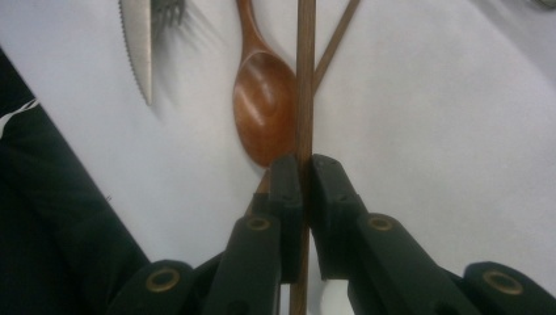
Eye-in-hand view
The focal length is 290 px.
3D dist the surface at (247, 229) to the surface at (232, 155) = 105 mm.
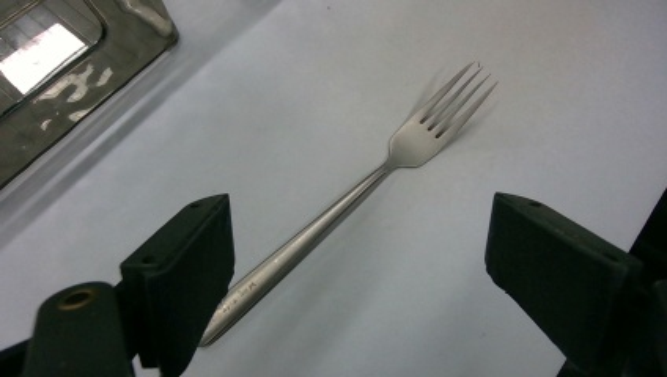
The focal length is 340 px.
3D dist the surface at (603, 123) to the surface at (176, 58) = 247 mm.
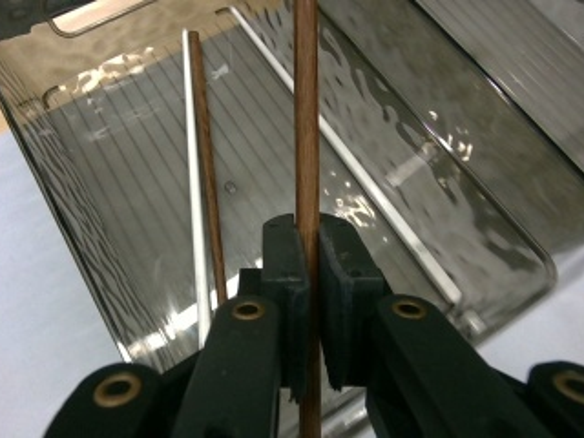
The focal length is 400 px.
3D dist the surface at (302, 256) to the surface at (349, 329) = 19 mm.
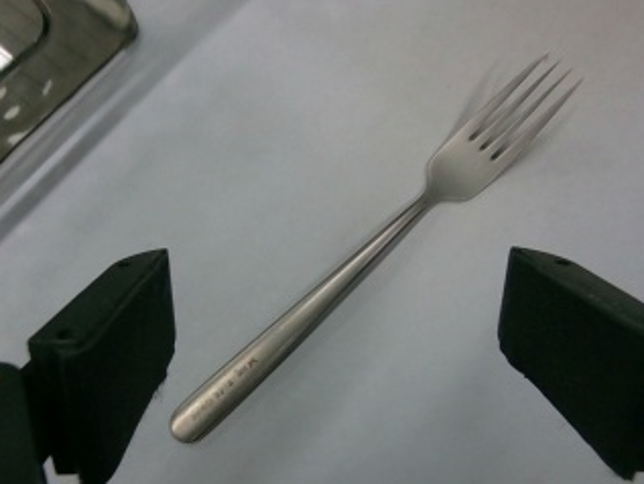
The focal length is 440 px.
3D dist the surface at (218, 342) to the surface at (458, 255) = 95 mm.
